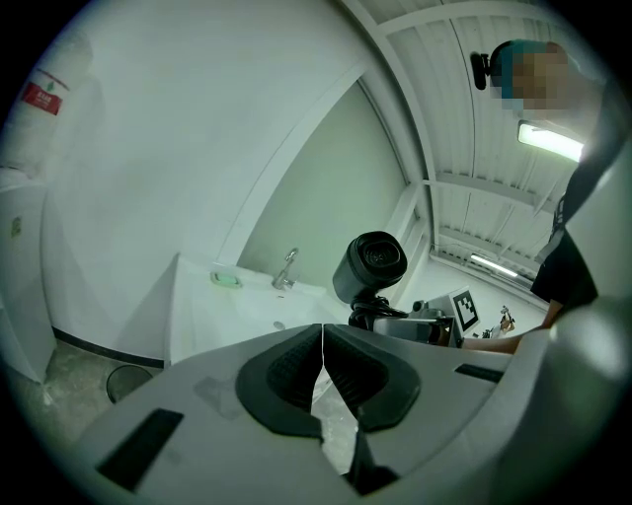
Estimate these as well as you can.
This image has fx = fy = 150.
<question>Estimate how far from the lens point column 321, row 220 is. (in millimetres) Number only.</question>
<answer>1105</answer>
<question>From this vantage point, how far off is the black hair dryer @ column 371, row 265, in millimetres? Number only.</question>
<answer>165</answer>
<question>In terms of distance from the camera, does the white sink counter @ column 197, row 295 exceed point column 345, row 129?</question>
<answer>Nope.</answer>
<question>What's the spatial distance between the black hair dryer @ column 371, row 265 and point column 265, row 202, in millimetres? Number only.</question>
<answer>629</answer>
<question>Estimate the distance between the camera and point column 421, row 338. (in millimetres) Number only.</question>
<answer>150</answer>
<question>distance from the white sink counter @ column 197, row 295 to point column 421, row 338, in millimetres? Number only.</question>
<answer>599</answer>
<question>Please tell me the depth of point column 284, row 336 as seen from the camera. (in millimetres) Number only.</question>
<answer>84</answer>
